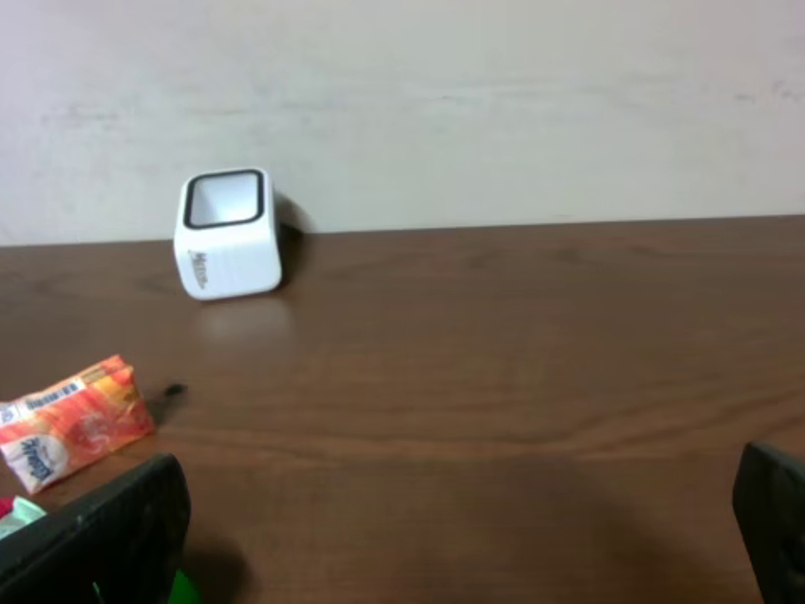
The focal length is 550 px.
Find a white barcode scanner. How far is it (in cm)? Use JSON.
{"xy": [227, 218], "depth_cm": 49.9}
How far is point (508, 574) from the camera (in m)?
0.253
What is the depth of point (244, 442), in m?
0.338
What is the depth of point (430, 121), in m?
0.545
